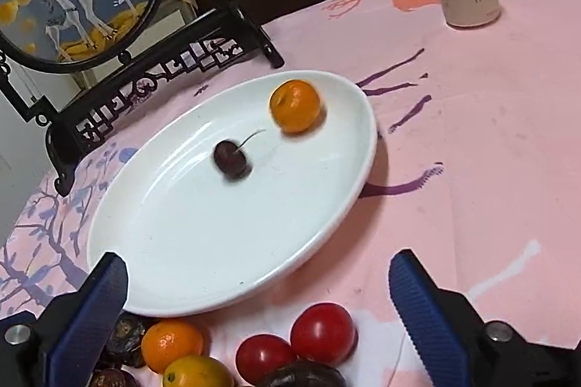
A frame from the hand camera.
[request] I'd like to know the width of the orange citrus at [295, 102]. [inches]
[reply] My estimate is 1.7 in.
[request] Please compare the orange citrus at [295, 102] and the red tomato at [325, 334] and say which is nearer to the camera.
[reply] It looks like the red tomato is nearer.
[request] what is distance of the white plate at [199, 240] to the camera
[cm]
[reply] Roughly 27.9 cm from the viewpoint.
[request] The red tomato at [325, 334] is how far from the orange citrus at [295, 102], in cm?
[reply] Approximately 19.5 cm.
